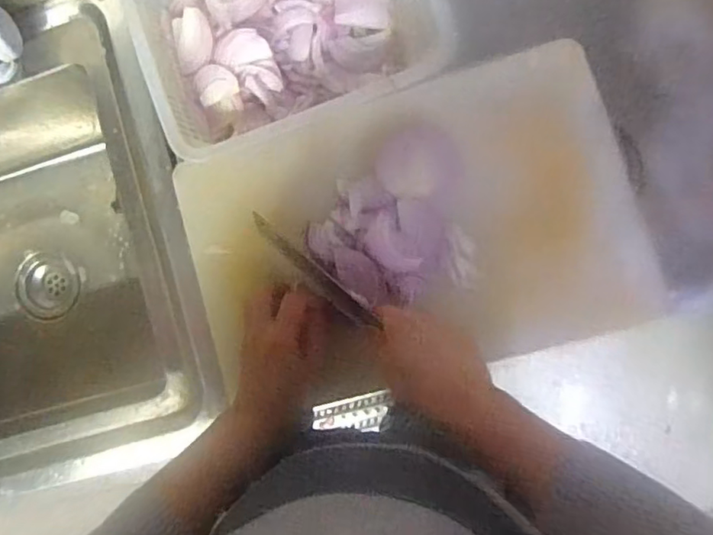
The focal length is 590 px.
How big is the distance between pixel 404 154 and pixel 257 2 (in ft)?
0.732

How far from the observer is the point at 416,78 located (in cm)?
60.5

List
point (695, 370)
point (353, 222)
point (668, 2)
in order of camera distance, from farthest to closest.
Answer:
point (695, 370) > point (668, 2) > point (353, 222)

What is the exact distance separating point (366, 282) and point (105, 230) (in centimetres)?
50.3

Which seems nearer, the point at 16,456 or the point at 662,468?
the point at 16,456

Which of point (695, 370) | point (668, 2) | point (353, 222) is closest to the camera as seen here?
point (353, 222)

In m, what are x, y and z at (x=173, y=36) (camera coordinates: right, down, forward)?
(-0.206, -0.259, 0.638)

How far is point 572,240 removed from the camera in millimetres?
649

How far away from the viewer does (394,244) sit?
23.85 inches

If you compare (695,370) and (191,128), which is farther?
(695,370)

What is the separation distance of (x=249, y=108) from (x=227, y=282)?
0.614 ft

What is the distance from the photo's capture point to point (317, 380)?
523mm

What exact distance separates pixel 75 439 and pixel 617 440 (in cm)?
116.5

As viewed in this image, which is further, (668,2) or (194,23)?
(668,2)

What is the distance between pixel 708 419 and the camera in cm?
134.5

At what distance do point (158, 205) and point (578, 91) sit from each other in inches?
18.05

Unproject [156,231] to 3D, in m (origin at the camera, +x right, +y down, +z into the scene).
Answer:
(-0.232, -0.041, 0.652)

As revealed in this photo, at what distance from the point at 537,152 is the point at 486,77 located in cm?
9.6

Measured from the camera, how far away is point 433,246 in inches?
23.87

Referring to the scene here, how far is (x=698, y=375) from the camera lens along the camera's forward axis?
1.342m

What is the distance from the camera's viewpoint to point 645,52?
2.212ft

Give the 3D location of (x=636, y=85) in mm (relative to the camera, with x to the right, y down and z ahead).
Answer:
(286, -190, 667)

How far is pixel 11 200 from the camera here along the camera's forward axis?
0.912 metres
